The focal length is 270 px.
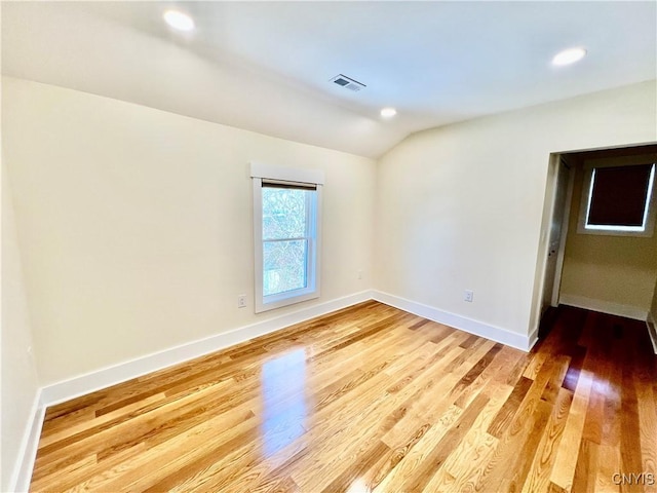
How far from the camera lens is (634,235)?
341 cm

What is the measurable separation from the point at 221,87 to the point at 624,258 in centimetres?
499

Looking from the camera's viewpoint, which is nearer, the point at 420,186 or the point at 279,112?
the point at 279,112

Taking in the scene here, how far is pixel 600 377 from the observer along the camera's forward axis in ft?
7.52

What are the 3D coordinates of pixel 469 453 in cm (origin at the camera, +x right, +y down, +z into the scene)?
(81, 118, 157)

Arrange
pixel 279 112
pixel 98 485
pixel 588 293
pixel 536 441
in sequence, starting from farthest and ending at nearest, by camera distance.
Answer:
pixel 588 293, pixel 279 112, pixel 536 441, pixel 98 485

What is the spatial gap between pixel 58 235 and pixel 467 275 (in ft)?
11.9

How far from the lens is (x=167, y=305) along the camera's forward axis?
2.33 meters

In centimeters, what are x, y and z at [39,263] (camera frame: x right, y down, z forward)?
(-189, 11, 179)

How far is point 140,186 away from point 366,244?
282cm

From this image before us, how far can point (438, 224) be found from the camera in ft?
10.9

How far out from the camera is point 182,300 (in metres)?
2.41

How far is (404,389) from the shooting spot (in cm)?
212

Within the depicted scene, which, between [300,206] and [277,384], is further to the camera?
[300,206]

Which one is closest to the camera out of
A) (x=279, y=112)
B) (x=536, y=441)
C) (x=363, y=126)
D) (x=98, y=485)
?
(x=98, y=485)

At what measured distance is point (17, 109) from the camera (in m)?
1.66

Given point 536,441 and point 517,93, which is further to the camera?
point 517,93

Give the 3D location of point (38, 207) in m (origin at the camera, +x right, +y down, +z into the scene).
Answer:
(-1.86, -0.25, 1.76)

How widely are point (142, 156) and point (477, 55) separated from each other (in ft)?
8.02

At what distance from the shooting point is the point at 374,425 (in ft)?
5.78

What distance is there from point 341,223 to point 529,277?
211 centimetres

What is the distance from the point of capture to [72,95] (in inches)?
71.2

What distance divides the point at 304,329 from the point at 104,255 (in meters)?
1.98
